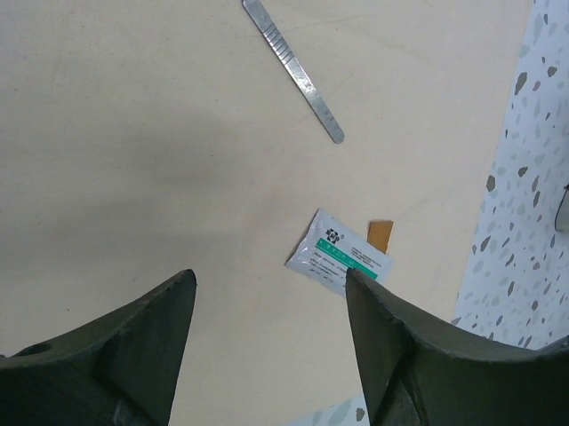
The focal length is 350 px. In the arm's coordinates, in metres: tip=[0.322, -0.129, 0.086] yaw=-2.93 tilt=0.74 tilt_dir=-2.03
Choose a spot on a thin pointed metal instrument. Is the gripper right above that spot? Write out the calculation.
Thin pointed metal instrument: at (271, 35)
Going straight down, the gripper lands at: (215, 226)
Offset right in the picture ≈ 0.038 m
Offset up in the picture ≈ 0.109 m
Picture right, in the arm's axes = (cos(yaw), sin(yaw)) = (cos(-2.93), sin(-2.93)) = (-0.978, -0.210)
Picture up, in the arm's axes = (-sin(yaw), cos(yaw)) = (0.210, -0.978)
Move = offset right × picture right + offset up × picture up = 0.038 × (-0.978, -0.210) + 0.109 × (0.210, -0.978) = (-0.014, -0.115) m
Target = tip + move = (0.322, -0.129) + (-0.014, -0.115) = (0.308, -0.244) m
Length of the move = √((-0.014)² + (-0.115)²) = 0.116 m
Lined up (within 0.02 m)? 0.116 ≥ 0.02, so no
